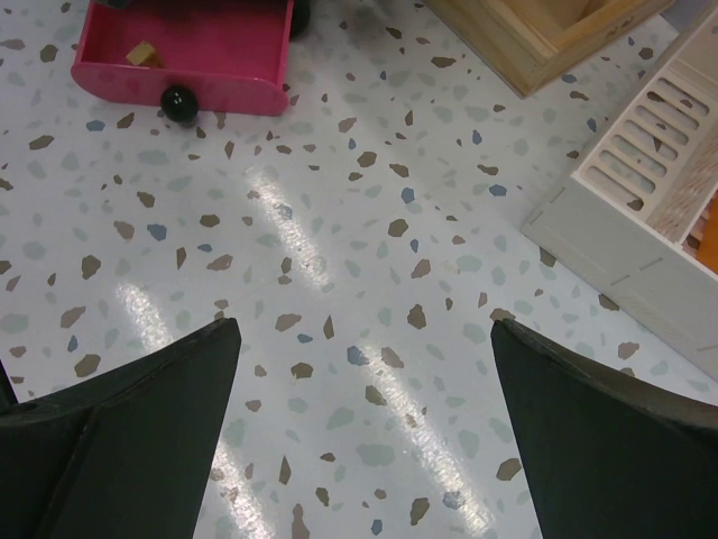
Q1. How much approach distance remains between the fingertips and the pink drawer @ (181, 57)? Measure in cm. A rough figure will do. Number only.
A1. 33

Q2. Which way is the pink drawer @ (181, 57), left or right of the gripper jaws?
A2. left

